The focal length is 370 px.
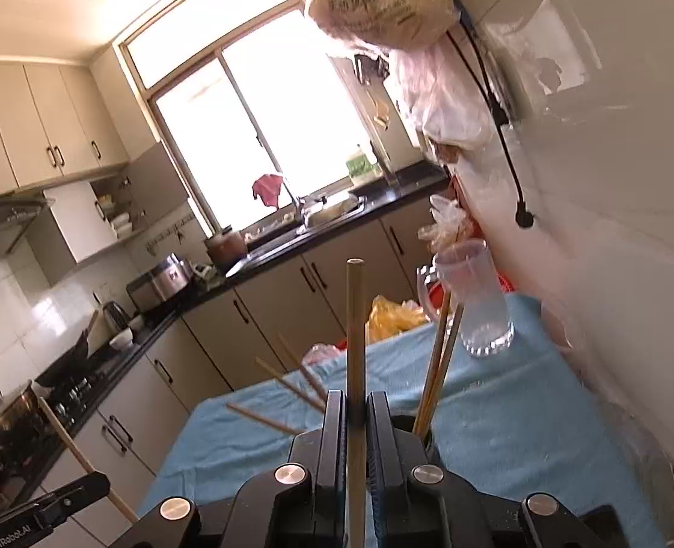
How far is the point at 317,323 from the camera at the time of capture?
171.2 centimetres

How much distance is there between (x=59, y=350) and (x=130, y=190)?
1.129 meters

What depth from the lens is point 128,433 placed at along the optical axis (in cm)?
114.1

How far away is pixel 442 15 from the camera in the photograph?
0.436m

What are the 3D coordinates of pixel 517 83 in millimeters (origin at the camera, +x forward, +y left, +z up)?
(440, -258, 284)

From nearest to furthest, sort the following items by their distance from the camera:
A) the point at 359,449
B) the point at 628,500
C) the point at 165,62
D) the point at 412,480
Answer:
the point at 412,480
the point at 359,449
the point at 628,500
the point at 165,62

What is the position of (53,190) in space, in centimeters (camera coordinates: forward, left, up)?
(145.3, 145.6, 46.5)

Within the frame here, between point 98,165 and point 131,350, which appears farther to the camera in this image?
point 98,165

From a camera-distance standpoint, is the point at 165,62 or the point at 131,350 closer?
the point at 131,350

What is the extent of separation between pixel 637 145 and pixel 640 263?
0.473 feet

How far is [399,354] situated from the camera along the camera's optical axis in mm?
603

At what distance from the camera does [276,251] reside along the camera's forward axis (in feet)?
5.575

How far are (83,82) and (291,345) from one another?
7.151 ft

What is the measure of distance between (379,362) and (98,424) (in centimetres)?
108.6

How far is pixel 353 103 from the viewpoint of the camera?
1858 mm

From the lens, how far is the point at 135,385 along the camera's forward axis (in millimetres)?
1295

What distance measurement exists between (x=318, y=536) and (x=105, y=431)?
1.384 metres

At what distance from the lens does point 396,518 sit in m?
0.066

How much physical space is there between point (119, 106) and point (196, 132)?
2.012 ft

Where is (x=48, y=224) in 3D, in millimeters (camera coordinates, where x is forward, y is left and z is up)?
(1429, 1453, 287)

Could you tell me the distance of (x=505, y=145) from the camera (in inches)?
23.21

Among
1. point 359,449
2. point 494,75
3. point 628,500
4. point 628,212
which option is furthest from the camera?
point 494,75

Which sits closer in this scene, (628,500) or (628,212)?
(628,500)
